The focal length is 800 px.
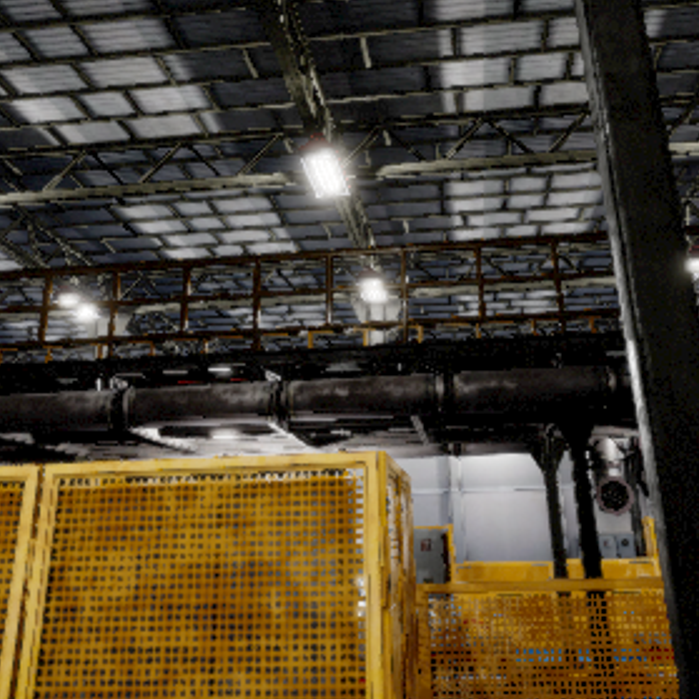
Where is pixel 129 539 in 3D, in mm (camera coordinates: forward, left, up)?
(4834, 1238, -1013)

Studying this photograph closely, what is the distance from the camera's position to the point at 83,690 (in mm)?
4697

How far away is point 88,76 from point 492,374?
332 inches

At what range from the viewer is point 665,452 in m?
5.10

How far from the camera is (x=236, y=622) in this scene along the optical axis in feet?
15.3

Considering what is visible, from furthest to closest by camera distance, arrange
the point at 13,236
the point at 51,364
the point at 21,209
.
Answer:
the point at 13,236
the point at 21,209
the point at 51,364

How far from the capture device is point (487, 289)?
2128 cm

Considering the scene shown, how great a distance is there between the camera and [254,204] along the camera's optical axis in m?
18.3

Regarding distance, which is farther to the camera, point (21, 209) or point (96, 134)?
point (21, 209)

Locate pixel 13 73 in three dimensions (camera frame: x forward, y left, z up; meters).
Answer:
(12.85, 5.58, 4.64)

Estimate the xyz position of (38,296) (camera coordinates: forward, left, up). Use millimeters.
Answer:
(24906, 9490, 1825)

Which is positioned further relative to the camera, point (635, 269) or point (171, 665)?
point (635, 269)

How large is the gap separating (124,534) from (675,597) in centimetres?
323

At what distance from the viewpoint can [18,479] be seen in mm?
5003

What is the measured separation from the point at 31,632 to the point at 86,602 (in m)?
0.32

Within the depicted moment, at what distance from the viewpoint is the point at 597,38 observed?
5774 millimetres

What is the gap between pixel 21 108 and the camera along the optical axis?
13961 mm

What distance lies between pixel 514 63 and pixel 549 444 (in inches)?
245

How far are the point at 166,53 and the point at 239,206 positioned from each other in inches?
249

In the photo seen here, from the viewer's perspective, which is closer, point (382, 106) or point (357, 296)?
point (382, 106)

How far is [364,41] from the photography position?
1191cm

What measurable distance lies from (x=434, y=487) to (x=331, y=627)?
102 feet

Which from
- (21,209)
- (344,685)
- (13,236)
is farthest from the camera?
(13,236)
